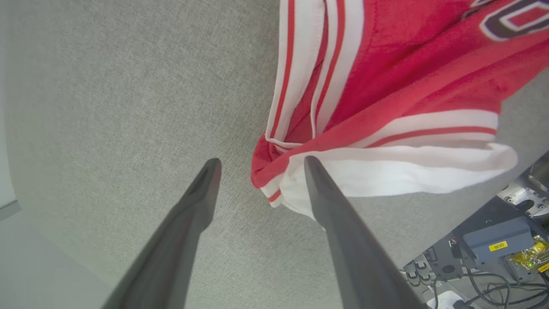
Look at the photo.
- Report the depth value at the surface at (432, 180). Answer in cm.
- The surface at (432, 180) sits about 11.3 cm away.
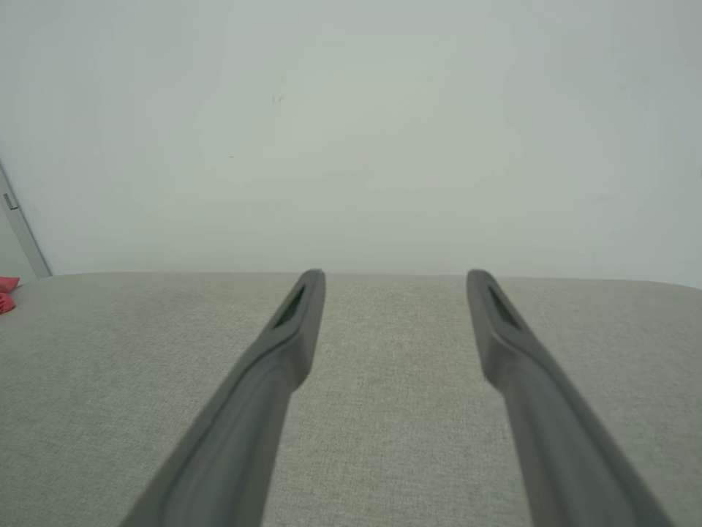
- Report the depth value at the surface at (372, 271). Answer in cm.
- The surface at (372, 271) sits about 70.3 cm away.
